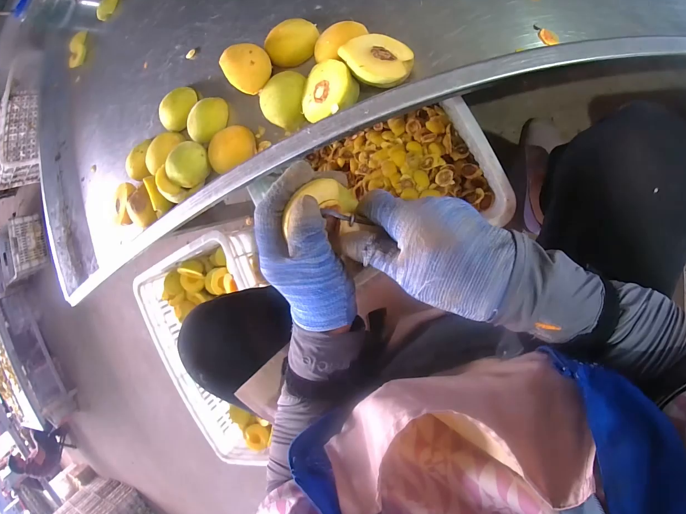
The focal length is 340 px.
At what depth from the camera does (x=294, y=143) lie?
31.8cm

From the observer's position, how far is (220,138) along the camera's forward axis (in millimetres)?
371

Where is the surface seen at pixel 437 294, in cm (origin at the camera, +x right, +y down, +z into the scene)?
(6.3, 2.5, 22.2)

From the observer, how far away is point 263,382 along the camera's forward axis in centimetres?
38.2

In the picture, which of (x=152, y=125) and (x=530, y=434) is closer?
(x=530, y=434)

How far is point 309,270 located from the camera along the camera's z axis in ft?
0.815

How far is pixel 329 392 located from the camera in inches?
12.15

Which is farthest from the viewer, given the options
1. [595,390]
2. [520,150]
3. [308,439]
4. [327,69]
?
[520,150]

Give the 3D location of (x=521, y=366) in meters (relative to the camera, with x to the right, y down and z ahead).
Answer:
(0.127, 0.077, 0.209)

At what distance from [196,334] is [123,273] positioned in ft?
3.458

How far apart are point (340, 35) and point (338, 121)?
0.105 metres

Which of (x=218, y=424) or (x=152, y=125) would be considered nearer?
(x=152, y=125)

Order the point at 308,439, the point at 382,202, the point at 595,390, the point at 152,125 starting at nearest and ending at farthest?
the point at 595,390
the point at 382,202
the point at 308,439
the point at 152,125

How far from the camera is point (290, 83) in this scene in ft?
1.084

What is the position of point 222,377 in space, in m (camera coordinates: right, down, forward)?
(-0.151, 0.143, 0.379)

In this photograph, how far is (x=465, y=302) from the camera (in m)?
0.215

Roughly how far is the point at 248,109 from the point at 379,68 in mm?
191

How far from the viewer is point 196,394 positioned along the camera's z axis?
2.500 feet

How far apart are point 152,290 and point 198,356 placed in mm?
483

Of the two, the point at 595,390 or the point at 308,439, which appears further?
the point at 308,439

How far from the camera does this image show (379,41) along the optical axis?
11.34 inches

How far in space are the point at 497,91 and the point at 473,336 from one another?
55.0 centimetres

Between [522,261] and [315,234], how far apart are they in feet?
0.473
